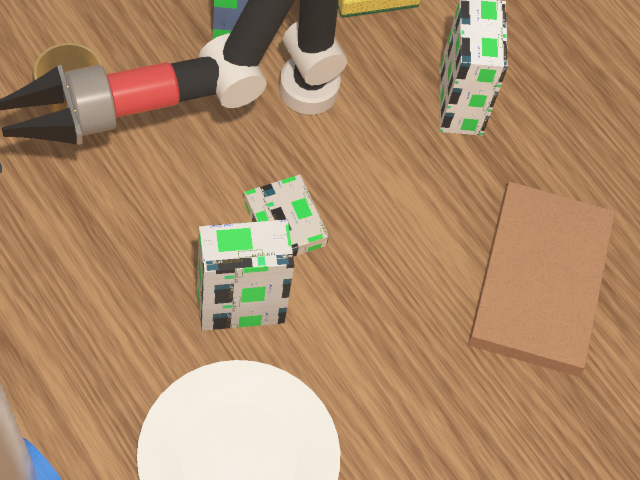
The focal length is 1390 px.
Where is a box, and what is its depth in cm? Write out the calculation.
Location: (292, 207)
Opposite edges: (270, 184), (301, 253)
Size in the image = sqrt((301 - 270)**2 + (253 - 184)**2) = 76 px
True size ~ 9.6 cm
Depth = focal length * true size / size in the image = 1390 * 9.6 / 76 = 175.6 cm
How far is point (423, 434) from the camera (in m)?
1.609
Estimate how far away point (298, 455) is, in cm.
157.8
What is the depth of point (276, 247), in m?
1.525
